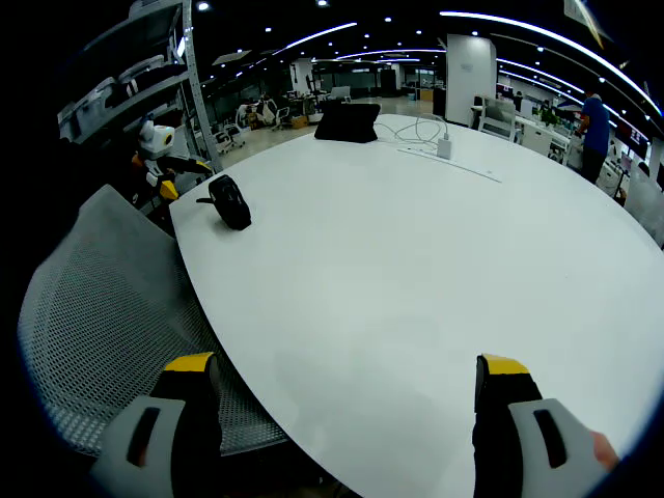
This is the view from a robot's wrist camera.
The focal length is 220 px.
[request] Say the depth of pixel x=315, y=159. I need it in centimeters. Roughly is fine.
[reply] About 57 centimeters.
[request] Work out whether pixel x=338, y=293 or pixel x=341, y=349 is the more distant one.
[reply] Pixel x=338, y=293.
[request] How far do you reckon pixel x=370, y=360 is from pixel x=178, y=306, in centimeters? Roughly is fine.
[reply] About 26 centimeters.
